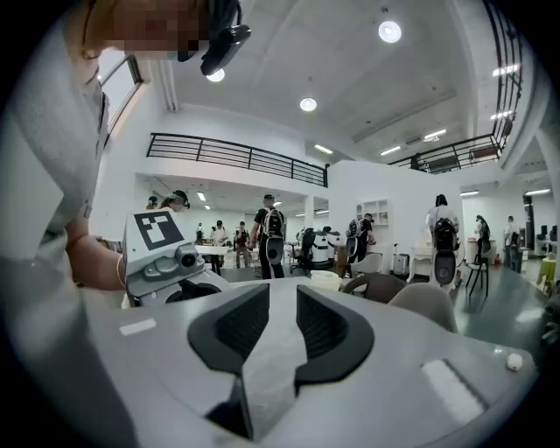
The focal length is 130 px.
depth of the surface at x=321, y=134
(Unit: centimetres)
528.1 centimetres.
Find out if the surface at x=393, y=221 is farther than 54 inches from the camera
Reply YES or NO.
YES.
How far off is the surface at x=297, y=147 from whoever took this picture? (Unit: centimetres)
478.7 centimetres.
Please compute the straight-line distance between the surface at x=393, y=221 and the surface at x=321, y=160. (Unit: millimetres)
5039 millimetres.
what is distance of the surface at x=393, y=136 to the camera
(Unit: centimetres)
490.7 centimetres.
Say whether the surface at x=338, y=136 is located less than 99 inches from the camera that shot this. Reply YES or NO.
NO.
